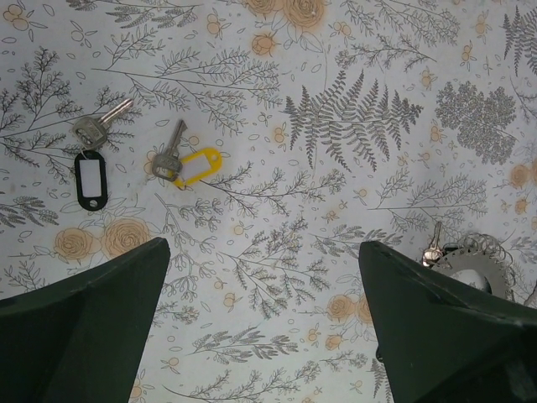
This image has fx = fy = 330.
The lateral offset of the yellow-tagged key from the gripper fingertips is 5.5 cm left.
Ignoring sideways offset, the yellow-tagged key is ahead of the fingertips along the gripper's axis by 12.9 cm.
The side of the gripper that the black tag at (90, 165) is on is the left.
The axial distance from the jaws to the black tag at (90, 165) is 10.8 cm.
